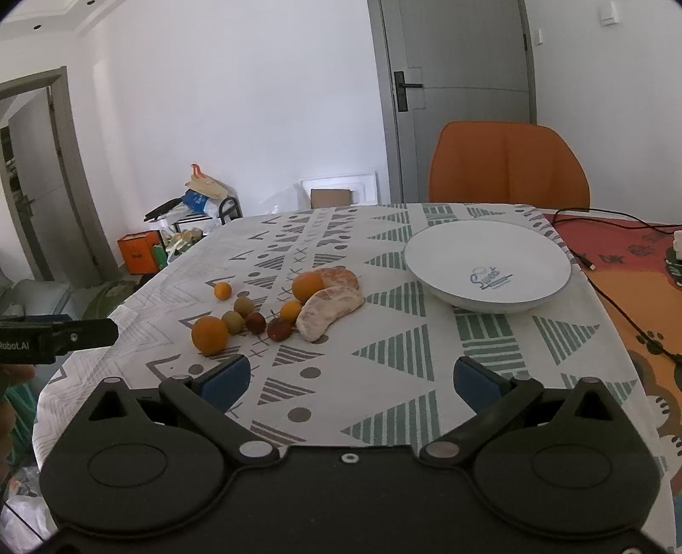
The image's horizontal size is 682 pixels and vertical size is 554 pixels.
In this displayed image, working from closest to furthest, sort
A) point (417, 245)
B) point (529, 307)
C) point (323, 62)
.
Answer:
1. point (529, 307)
2. point (417, 245)
3. point (323, 62)

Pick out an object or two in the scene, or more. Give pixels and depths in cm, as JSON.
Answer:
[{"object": "table", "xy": [384, 375], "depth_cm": 27.0}, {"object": "orange", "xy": [308, 287], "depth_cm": 37.1}, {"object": "bowl", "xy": [488, 266], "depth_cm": 39.0}, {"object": "bigger", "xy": [328, 311], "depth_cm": 34.4}]

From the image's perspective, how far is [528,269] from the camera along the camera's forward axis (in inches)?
14.17

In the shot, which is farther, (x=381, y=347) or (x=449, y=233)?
(x=449, y=233)

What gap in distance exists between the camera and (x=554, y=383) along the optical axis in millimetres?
224

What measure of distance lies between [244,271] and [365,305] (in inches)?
8.44

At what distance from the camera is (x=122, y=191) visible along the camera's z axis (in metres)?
2.13

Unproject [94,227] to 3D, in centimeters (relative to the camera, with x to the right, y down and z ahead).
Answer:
(-225.8, -48.9, 210.8)

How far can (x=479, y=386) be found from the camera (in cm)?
10.4

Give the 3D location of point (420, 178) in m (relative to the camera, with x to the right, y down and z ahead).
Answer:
(0.408, -0.604, 1.755)

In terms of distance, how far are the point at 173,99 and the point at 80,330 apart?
7.460 feet

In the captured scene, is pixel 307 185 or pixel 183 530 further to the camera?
pixel 307 185

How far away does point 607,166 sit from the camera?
0.84 meters

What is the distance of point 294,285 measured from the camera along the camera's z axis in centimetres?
37.7

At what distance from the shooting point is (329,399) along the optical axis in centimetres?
25.3

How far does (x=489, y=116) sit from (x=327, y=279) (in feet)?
5.35

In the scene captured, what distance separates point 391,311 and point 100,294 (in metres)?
2.90

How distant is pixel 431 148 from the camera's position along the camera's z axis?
1651mm
